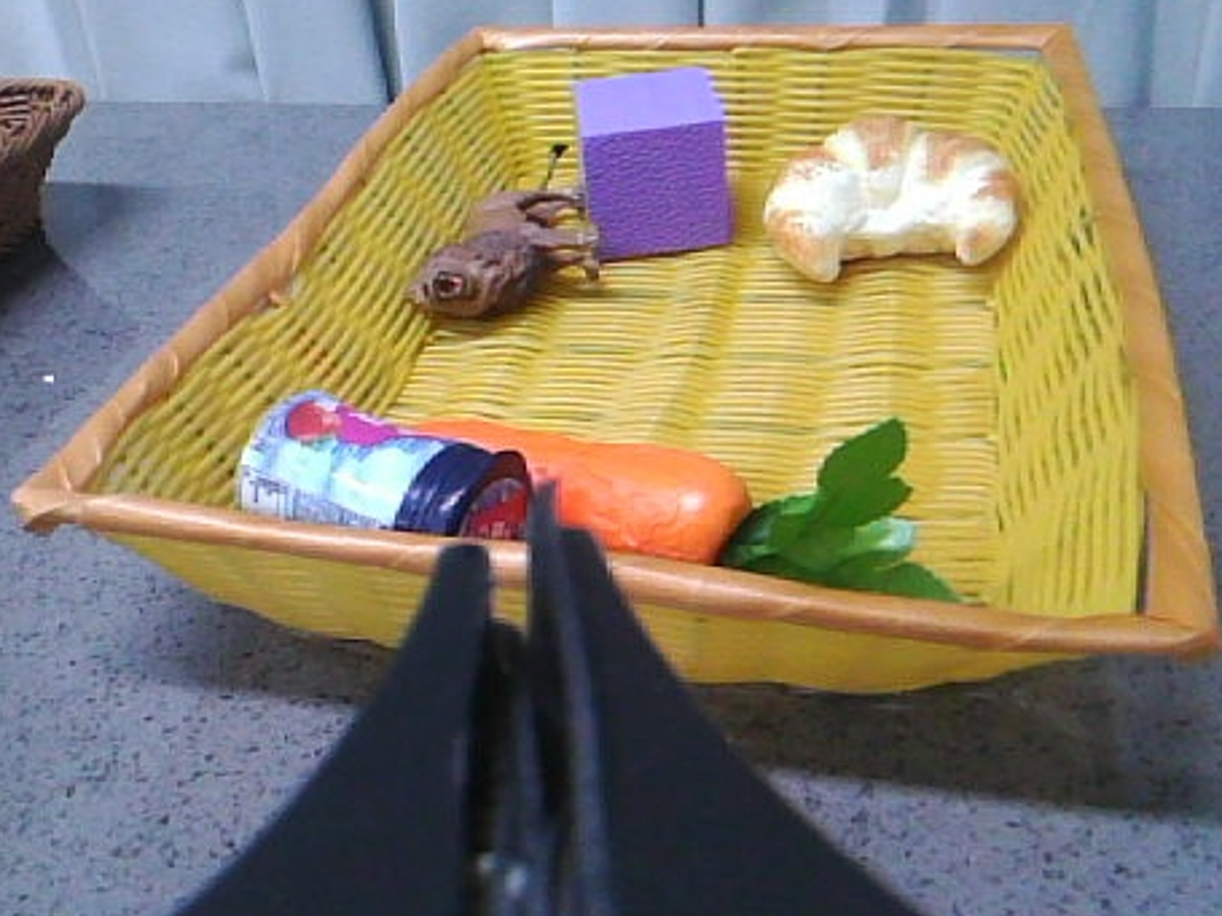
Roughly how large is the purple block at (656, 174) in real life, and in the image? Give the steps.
Physical size ≈ 8.0 cm
Edges: (645, 72), (666, 251)
Size in pixels = √((666 - 645)² + (251 - 72)²) = 180 px
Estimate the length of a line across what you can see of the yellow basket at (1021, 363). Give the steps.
Physical size ≈ 29.7 cm
Edges: (151, 359), (1172, 359)
Size in pixels = 1172 - 151 = 1021 px
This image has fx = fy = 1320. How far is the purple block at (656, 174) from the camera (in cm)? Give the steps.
Depth = focal length × physical size / size in pixels = 1320 × 8.0 / 180 = 58.7 cm
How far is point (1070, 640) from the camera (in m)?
0.281
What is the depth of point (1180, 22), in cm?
69.8
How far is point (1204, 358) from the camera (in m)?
0.487
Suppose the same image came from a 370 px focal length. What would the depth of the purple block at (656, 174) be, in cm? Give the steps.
Depth = focal length × physical size / size in pixels = 370 × 8.0 / 180 = 16.4 cm
